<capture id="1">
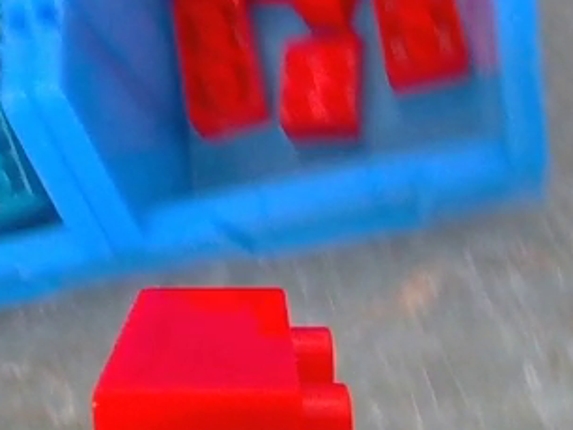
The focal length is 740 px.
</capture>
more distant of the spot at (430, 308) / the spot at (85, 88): the spot at (430, 308)
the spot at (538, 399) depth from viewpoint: 26.7cm
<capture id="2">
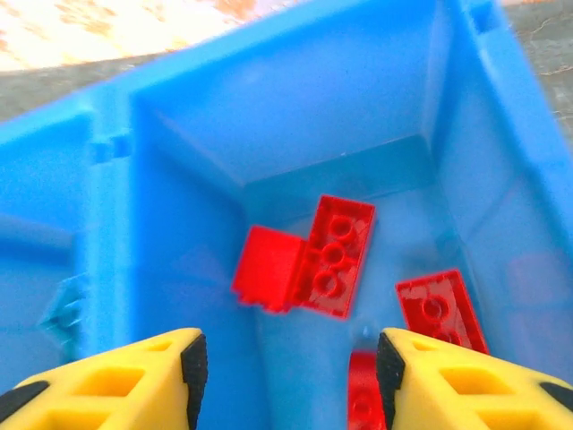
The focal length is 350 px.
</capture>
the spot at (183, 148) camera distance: 17.7cm
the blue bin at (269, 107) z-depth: 17.3cm
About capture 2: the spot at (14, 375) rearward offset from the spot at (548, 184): 12.4cm
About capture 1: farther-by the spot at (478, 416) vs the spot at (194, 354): 19.5cm
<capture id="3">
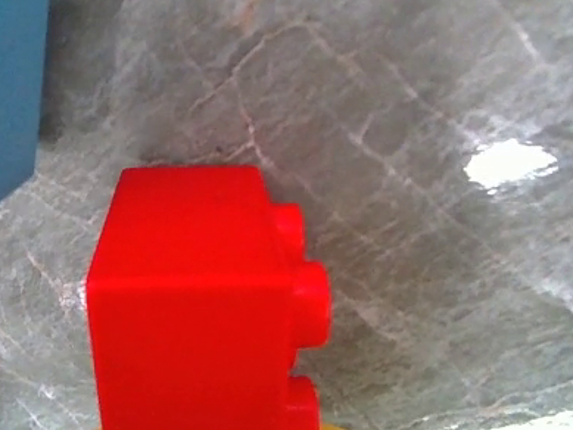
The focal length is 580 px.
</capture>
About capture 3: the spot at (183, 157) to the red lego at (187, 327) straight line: 3.2cm
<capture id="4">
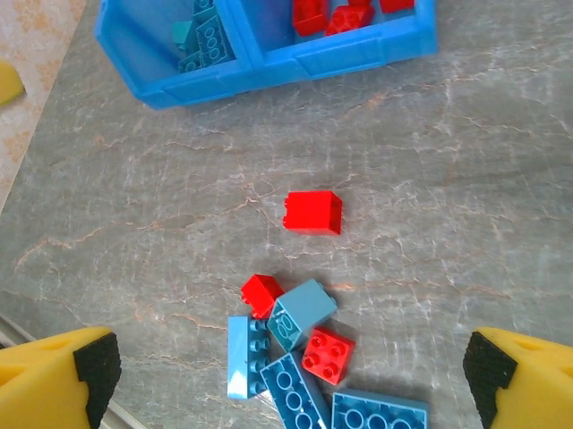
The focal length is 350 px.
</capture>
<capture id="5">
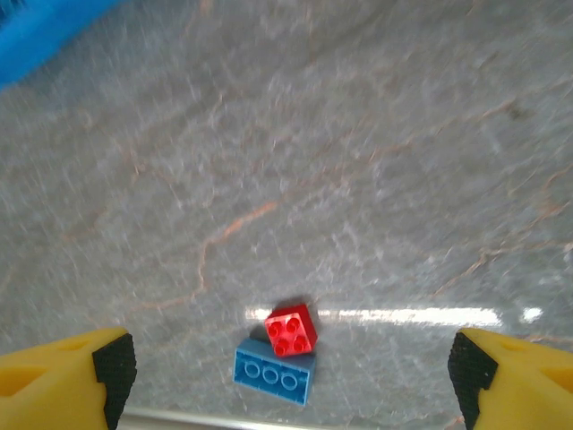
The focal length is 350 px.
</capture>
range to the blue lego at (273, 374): 28.7cm
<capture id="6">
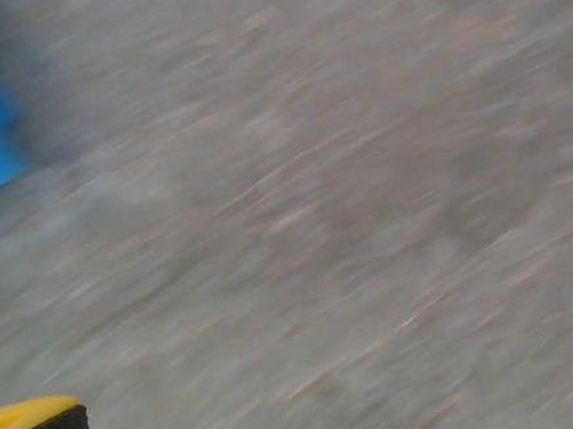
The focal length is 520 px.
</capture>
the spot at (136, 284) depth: 31.6cm
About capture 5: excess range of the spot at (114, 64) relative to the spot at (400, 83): 7.1cm
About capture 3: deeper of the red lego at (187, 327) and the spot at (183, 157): the spot at (183, 157)
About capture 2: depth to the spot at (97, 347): 12.0cm
